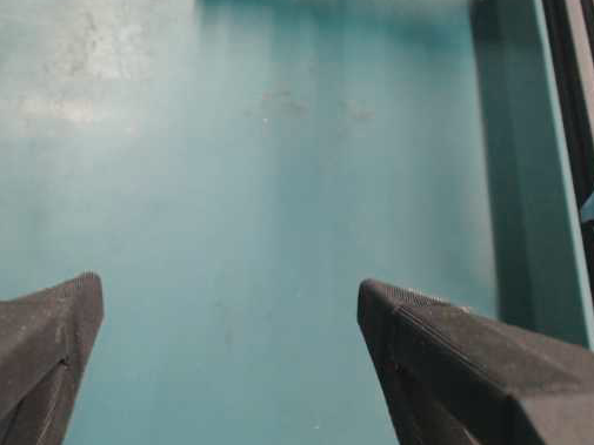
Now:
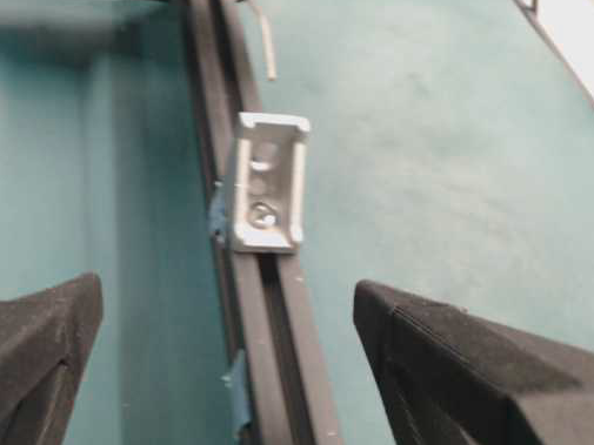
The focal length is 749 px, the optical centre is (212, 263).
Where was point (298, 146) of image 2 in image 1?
out of view
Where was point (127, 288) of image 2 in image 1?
[499, 252]
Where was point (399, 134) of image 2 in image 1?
out of view
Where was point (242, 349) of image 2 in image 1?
out of view
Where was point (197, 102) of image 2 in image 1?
[566, 92]
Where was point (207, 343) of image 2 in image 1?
[565, 306]
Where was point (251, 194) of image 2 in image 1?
out of view
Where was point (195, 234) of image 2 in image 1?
[553, 208]
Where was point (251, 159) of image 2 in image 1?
out of view
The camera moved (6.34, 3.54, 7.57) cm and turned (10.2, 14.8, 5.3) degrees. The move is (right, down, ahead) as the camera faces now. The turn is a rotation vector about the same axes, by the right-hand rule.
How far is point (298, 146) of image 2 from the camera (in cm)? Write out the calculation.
In image 1: out of view, so can't triangulate
Estimated depth ≈ 20.8 cm
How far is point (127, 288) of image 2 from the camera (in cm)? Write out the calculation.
In image 1: (499, 252)
Lens distortion: small
Corrected for the turn = (499, 252) rotated by (-10.2, -14.8, -5.3) degrees = (298, 367)
Disparity in x = 298 − 127 = 171 px
Pixels from centre = 298 − 212 = 86 px
Depth = (focal length × move right − pixels from centre × move ahead) / disparity = (749 × 6.34 − 86 × 7.57) / 171 = (4748.66 − 651.02) / 171 = 4097.64 / 171 = 24.0 cm
